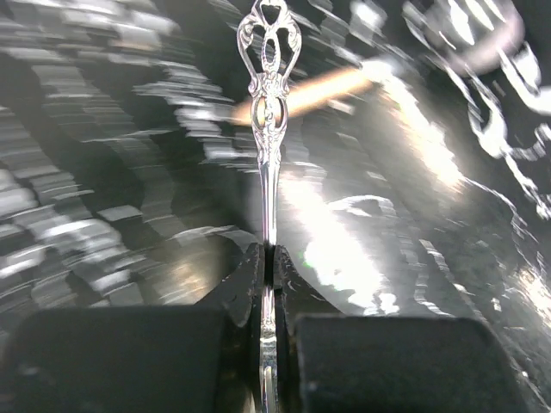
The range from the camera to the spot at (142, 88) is 18.7 centimeters.
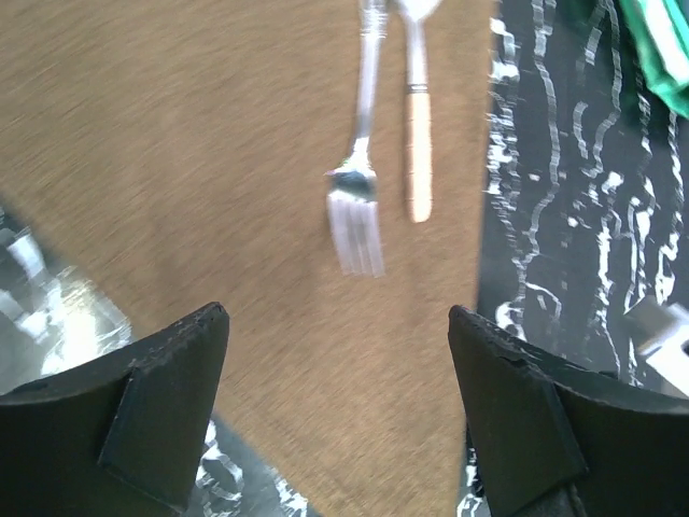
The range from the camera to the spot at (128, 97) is 19.7 centimeters.
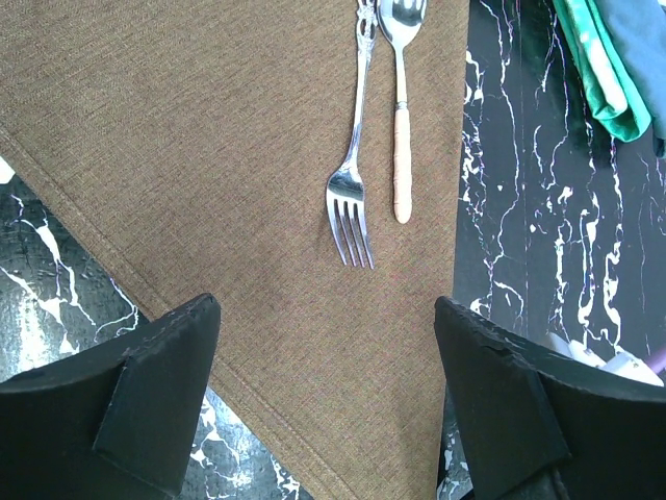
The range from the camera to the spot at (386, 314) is 27.3 centimeters.
